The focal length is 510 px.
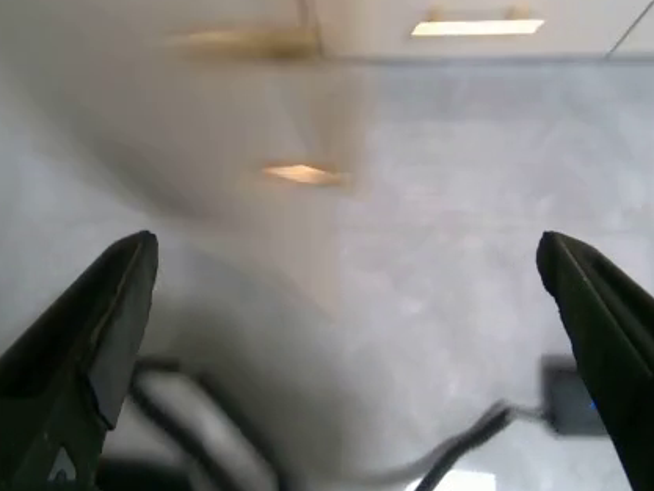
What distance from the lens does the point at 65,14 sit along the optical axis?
60.8 centimetres

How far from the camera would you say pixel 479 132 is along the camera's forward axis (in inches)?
30.90

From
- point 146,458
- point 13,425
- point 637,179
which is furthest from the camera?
point 637,179

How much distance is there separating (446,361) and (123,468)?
441 mm

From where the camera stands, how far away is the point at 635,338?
94mm

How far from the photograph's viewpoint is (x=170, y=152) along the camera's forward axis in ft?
2.684

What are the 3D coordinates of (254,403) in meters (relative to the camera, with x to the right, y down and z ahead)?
(-0.108, 0.235, 0.755)

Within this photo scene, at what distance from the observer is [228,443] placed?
1.721 feet

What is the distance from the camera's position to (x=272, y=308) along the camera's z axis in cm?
77.6

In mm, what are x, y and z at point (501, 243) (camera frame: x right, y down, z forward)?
(252, -2, 755)

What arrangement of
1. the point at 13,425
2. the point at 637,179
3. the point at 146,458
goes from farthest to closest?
the point at 637,179
the point at 146,458
the point at 13,425

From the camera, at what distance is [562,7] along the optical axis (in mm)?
598

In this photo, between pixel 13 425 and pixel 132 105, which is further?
pixel 132 105

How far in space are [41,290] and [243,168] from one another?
38.5cm

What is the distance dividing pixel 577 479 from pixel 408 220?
420mm

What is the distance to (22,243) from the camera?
831 millimetres

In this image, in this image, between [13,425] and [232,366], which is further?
[232,366]

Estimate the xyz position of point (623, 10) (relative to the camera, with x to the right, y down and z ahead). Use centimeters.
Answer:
(33.9, -27.0, 60.1)

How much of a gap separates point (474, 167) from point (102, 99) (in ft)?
1.975

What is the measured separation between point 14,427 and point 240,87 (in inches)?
31.51

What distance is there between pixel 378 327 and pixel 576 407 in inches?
11.26

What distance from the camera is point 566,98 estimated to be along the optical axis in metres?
0.783
